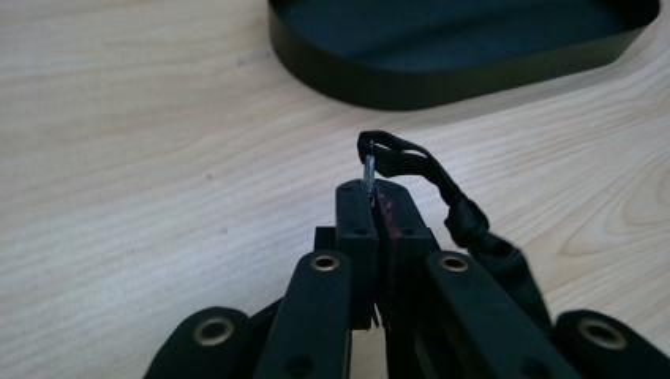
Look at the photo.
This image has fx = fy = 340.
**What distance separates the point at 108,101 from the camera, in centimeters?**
18.6 cm

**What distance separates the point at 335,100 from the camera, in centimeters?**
20.4 cm

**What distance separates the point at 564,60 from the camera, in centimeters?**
22.0 cm

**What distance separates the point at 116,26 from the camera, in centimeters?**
22.1 cm

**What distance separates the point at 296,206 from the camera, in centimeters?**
16.3 cm

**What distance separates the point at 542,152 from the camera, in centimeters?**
19.8 cm

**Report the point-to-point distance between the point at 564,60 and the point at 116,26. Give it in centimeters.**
29.1 cm

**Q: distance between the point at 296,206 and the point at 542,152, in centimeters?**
14.6 cm

